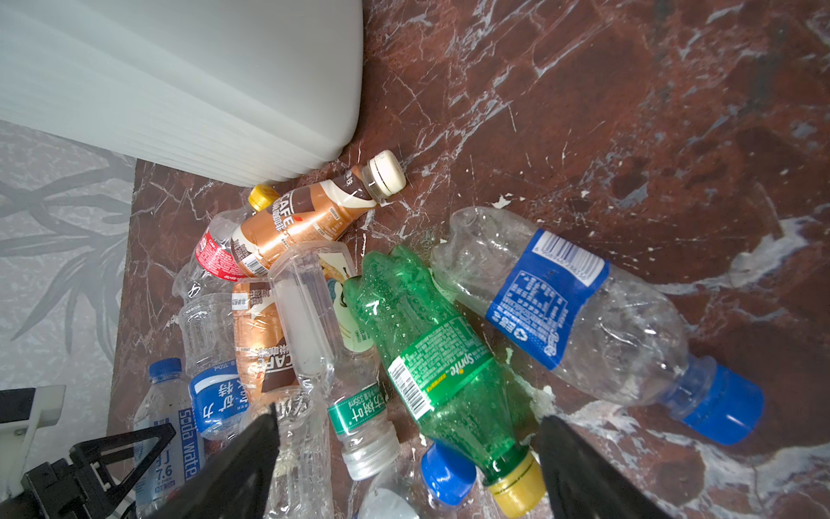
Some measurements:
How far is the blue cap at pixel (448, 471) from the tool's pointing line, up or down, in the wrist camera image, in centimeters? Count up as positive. -8.8
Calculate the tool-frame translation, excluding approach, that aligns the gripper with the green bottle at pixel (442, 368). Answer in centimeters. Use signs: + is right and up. +2.2, -3.3
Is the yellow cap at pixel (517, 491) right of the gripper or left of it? right
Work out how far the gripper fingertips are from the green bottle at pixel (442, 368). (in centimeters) 6.8
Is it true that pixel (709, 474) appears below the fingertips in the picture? yes
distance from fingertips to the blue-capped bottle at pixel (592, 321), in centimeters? 11.7
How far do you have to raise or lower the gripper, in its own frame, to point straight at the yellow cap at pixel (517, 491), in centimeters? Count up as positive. -7.6
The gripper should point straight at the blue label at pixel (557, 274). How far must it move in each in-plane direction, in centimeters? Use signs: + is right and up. +8.2, +1.3
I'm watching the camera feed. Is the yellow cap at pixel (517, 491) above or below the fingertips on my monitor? below
